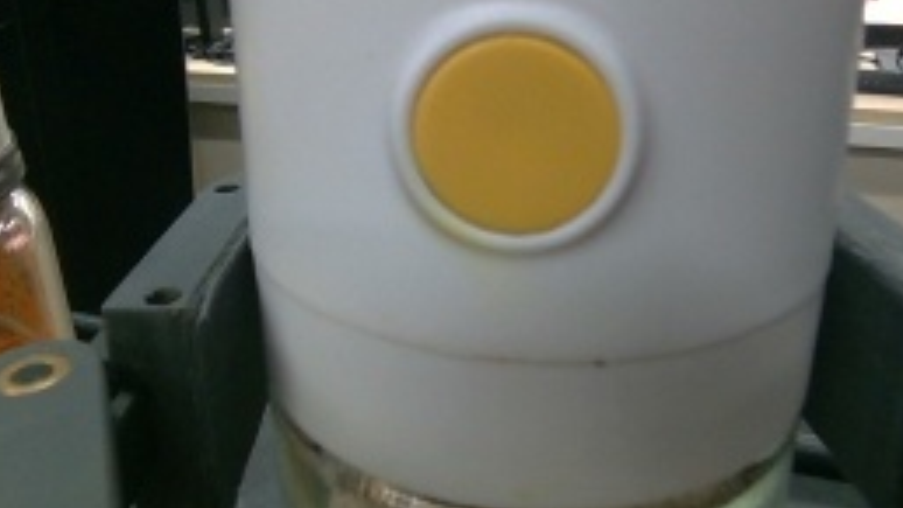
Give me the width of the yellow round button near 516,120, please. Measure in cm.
1.6 centimeters.
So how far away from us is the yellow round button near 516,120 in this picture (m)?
0.059 meters.
